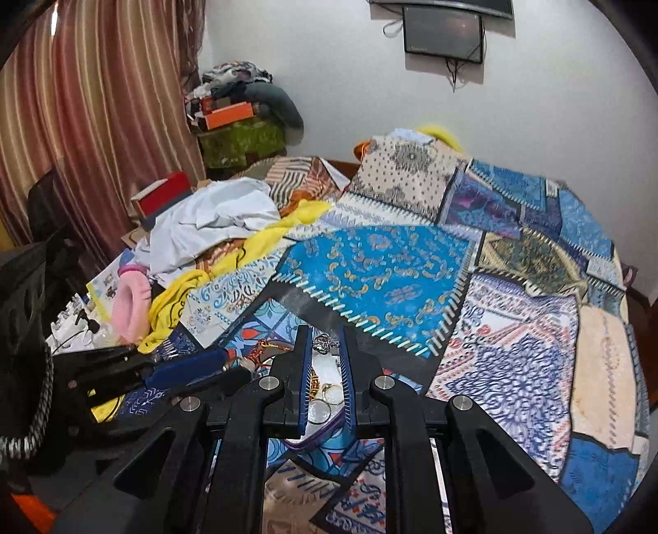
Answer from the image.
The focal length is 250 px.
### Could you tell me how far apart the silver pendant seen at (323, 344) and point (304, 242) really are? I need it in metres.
around 0.154 meters

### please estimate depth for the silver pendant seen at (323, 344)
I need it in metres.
around 0.227 meters

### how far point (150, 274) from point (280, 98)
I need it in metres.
around 1.266 meters

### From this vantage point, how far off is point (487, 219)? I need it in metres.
around 0.485 meters

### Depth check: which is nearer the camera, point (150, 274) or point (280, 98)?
point (150, 274)

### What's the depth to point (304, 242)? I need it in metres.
around 0.337 meters

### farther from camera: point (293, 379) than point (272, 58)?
no

